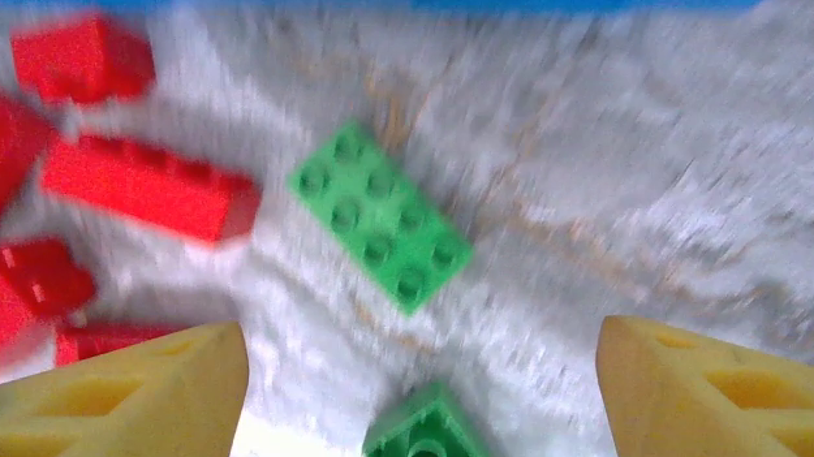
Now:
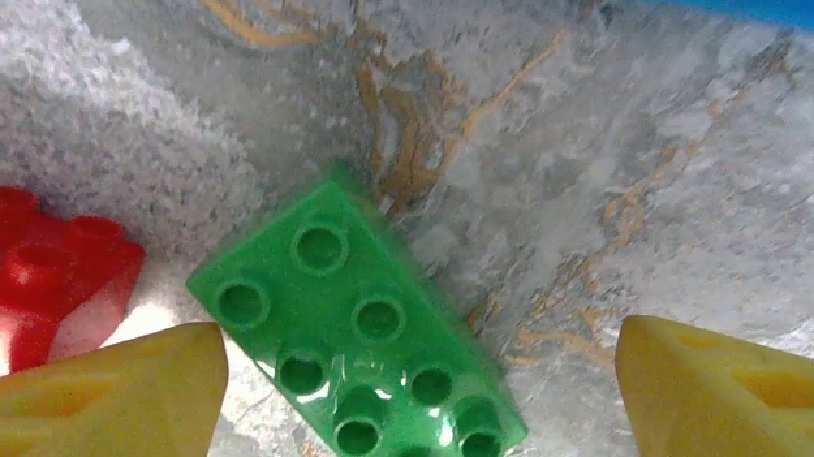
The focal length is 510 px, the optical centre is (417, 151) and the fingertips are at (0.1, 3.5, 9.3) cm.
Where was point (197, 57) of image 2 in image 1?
[284, 85]
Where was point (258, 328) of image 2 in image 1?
[319, 198]
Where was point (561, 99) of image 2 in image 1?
[474, 78]
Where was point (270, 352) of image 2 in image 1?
[326, 212]
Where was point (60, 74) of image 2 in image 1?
[220, 104]
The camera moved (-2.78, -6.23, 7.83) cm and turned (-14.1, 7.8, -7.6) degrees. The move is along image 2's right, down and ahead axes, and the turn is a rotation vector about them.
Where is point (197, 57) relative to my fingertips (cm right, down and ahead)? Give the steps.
In image 1: (284, 85)
Lens distortion: small
With the camera's turn undone = (284, 85) rotated by (14.1, -7.8, 7.6) degrees = (214, -81)
Disparity in y = -81 - 57 = -138 px
Pixels from centre = -81 - 151 = -232 px
Depth = (focal length × move down - pixels from centre × move ahead) / disparity = (510 × (-6.23) - (-232) × 7.83) / (-138) = (-3177.3 - (-1816.56)) / (-138) = -1360.74 / (-138) = 9.9 cm
Right of the camera = (x - centre x) × depth / focal length = (197 - 417) × 9.9 / 510 = -4.3 cm
Down from the camera = (y - centre y) × depth / focal length = (57 - 151) × 9.9 / 510 = -1.8 cm
Offset = (right, down, depth) - fingertips = (-4.3, -1.8, 9.9) - (0.1, 3.5, 9.3) = (-4.4, -5.3, 0.6) cm
Between the fingers? no
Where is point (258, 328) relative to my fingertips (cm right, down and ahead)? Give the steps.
In image 1: (319, 198)
Lens distortion: small
With the camera's turn undone = (319, 198) rotated by (14.1, -7.8, 7.6) degrees = (246, 52)
Disparity in y = 52 - 328 = -276 px
Pixels from centre = 52 - 151 = -99 px
Depth = (focal length × move down - pixels from centre × move ahead) / disparity = (510 × (-6.23) - (-99) × 7.83) / (-276) = (-3177.3 - (-775.17)) / (-276) = -2402.13 / (-276) = 8.7 cm
Right of the camera = (x - centre x) × depth / focal length = (258 - 417) × 8.7 / 510 = -2.7 cm
Down from the camera = (y - centre y) × depth / focal length = (328 - 151) × 8.7 / 510 = 3.0 cm
Offset = (right, down, depth) - fingertips = (-2.7, 3.0, 8.7) - (0.1, 3.5, 9.3) = (-2.8, -0.5, -0.6) cm
Between the fingers? maybe
